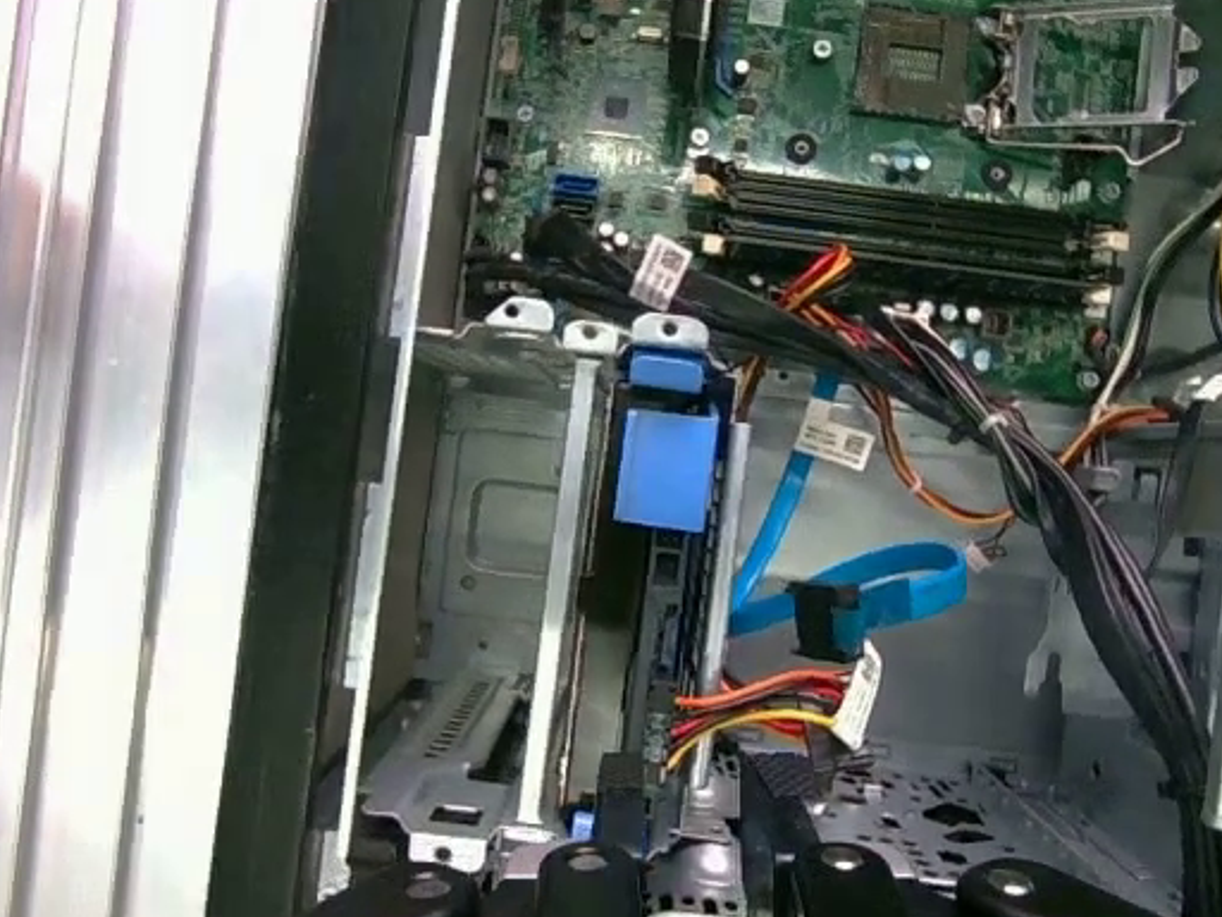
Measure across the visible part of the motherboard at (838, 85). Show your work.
True size ≈ 23.4 cm
Endpoints: (500, 36), (1125, 128)
Size in pixels = √((1125 - 500)² + (128 - 36)²) = 632 px
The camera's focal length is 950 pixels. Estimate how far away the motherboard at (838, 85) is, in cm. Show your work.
Distance from the camera = focal length · true size / size in pixels = 950 · 23.4 / 632 = 35.2 cm
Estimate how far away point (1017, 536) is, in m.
0.372
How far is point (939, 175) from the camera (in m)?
0.362
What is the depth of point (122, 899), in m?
0.379
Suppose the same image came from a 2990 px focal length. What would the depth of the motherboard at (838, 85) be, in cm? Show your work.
Distance from the camera = focal length · true size / size in pixels = 2990 · 23.4 / 632 = 110.7 cm
